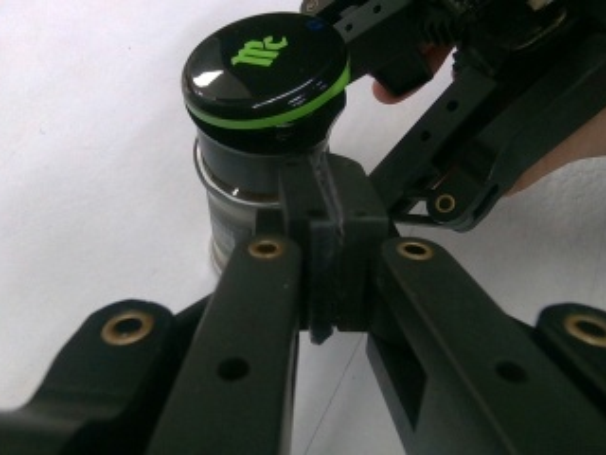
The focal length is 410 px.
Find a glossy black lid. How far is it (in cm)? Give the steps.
Location: (266, 71)
Edges: (184, 87), (346, 55)
Apparent size = √((346 − 184)² + (87 − 55)²) = 165 px
True size ≈ 3.8 cm
Distance from the camera = focal length × true size ÷ apparent size = 410 × 3.8 ÷ 165 = 9.4 cm
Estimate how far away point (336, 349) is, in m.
0.176
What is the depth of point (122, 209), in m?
0.198
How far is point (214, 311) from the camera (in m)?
0.064
